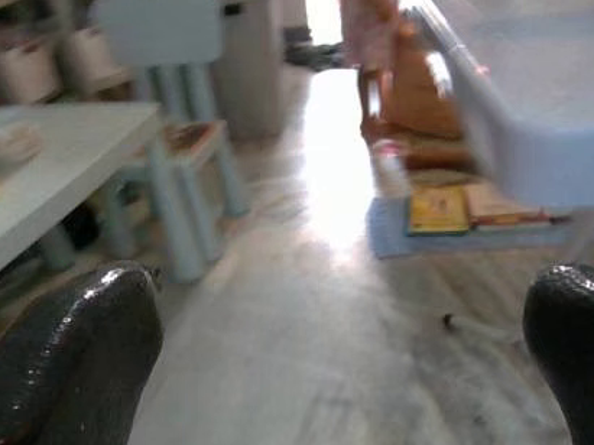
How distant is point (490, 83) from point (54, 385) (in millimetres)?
335

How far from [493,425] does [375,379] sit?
0.238 metres

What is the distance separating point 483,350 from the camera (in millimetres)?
1167

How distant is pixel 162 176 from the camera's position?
1361mm

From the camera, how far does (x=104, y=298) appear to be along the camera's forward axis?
0.083m

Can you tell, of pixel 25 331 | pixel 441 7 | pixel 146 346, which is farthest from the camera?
pixel 441 7

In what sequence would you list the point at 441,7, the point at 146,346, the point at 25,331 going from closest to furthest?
1. the point at 25,331
2. the point at 146,346
3. the point at 441,7

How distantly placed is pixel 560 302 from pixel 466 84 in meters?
0.317

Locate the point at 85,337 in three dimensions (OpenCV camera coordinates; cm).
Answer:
(-2.6, 1.5, 7.4)

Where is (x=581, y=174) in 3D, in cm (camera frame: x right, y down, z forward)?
(13.6, -2.3, 28.0)

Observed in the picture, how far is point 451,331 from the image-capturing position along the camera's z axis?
4.011ft

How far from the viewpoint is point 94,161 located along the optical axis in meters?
1.087

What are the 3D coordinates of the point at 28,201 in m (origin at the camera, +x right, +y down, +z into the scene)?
(-0.439, -0.033, 0.976)

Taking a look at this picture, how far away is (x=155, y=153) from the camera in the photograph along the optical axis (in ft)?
4.354

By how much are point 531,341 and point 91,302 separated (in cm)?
7.5

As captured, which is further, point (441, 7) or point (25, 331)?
point (441, 7)

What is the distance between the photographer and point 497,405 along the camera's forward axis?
1.046m

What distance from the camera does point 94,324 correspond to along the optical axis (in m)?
0.077

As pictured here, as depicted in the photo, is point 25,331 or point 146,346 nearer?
point 25,331

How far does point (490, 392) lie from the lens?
1.074 metres

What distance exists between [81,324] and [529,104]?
29.1 cm

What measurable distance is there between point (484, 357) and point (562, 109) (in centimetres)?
93.9
